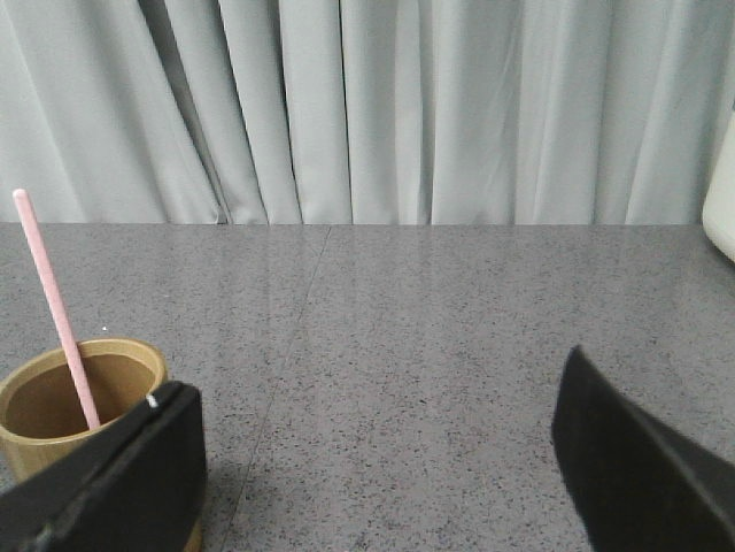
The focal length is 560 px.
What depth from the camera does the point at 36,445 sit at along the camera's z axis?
0.251 metres

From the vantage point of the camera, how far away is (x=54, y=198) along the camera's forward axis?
0.814 m

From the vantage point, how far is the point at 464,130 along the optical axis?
720mm

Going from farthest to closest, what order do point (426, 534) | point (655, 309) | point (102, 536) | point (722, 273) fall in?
point (722, 273) > point (655, 309) > point (426, 534) > point (102, 536)

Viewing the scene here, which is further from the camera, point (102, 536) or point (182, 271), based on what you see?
point (182, 271)

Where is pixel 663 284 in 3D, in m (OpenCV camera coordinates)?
(0.323, 0.024, 0.617)

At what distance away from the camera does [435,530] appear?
0.355m

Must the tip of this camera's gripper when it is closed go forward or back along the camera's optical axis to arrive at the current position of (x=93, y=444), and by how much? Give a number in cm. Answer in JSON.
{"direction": "back", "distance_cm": 2.9}

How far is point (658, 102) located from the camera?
679mm

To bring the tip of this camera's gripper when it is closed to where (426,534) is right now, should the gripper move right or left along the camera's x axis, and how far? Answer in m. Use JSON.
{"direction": "right", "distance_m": 0.036}

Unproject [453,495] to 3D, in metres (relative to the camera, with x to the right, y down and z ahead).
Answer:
(0.059, 0.154, 0.378)

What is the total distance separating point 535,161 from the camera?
0.733 meters

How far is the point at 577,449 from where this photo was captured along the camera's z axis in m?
0.103

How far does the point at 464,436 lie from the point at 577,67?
18.31 inches

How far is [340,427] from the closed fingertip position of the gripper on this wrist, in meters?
0.336

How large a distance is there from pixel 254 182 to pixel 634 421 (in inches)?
28.61

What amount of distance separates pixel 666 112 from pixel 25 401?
708mm

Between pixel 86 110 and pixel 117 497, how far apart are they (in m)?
0.772

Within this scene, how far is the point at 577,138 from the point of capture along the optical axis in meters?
0.708

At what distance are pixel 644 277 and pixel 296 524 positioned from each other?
1.539 feet

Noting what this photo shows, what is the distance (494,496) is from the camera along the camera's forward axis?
0.376 metres

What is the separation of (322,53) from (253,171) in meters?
0.185

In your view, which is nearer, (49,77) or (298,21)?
(298,21)

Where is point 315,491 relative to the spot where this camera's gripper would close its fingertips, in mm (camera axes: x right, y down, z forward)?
(-36, 122, 267)

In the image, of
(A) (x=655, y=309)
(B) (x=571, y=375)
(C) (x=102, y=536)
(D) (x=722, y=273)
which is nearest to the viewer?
(C) (x=102, y=536)

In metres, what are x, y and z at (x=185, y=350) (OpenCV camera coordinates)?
(-0.168, 0.082, 0.534)

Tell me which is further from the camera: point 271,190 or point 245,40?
point 271,190
